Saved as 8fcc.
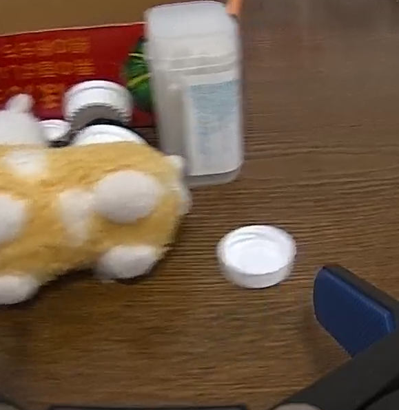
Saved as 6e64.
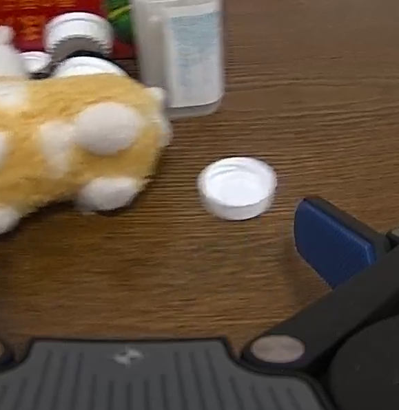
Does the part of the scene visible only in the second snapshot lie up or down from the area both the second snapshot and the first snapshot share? Down
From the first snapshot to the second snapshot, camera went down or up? Down
